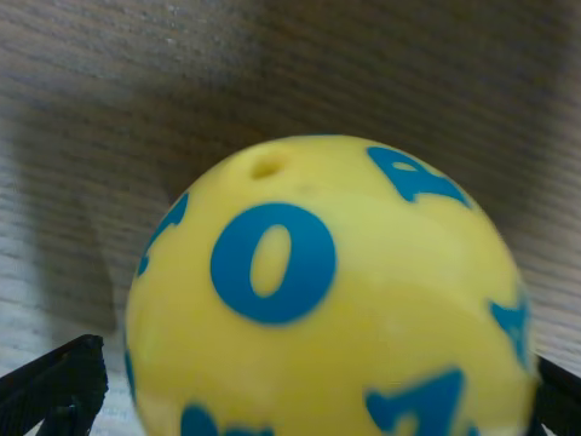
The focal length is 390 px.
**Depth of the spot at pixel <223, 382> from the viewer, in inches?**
2.3 inches

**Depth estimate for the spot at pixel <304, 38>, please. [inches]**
3.4 inches

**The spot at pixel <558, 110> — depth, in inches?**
3.9 inches

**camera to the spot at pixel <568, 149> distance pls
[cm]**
10.3 centimeters

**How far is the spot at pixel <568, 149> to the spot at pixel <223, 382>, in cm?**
10.3 centimeters

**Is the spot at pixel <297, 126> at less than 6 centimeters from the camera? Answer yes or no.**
no

